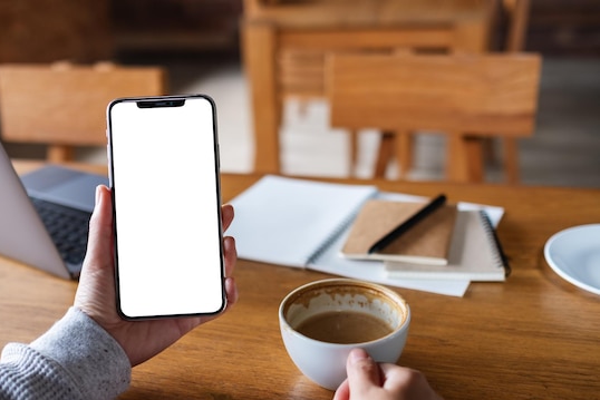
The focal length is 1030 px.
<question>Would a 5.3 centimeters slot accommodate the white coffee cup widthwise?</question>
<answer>nope</answer>
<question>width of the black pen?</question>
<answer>0.9 centimeters</answer>
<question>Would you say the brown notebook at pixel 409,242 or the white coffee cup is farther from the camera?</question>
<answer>the brown notebook</answer>
